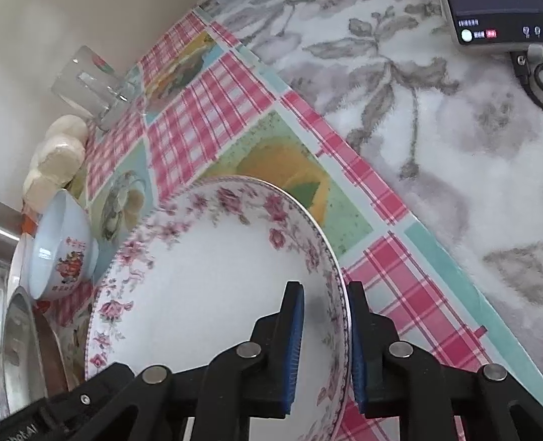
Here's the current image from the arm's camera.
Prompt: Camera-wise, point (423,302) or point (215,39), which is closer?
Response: point (423,302)

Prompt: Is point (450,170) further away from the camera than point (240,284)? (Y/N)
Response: N.

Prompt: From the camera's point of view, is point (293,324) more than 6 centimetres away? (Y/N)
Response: Y.

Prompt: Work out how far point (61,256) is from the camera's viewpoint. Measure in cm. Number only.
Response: 22.0

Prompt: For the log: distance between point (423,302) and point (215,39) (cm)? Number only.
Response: 34.6

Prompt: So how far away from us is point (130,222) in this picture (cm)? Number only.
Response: 25.8

